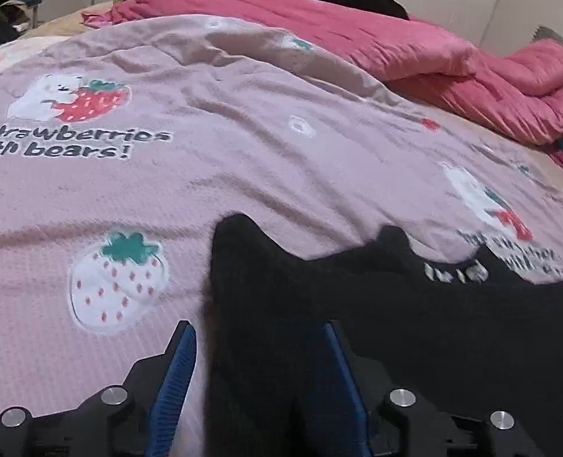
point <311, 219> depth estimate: 11 in
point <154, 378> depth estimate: 3 in
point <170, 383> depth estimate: 3 in
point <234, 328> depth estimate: 6 in
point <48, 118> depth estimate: 12 in
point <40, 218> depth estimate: 8 in
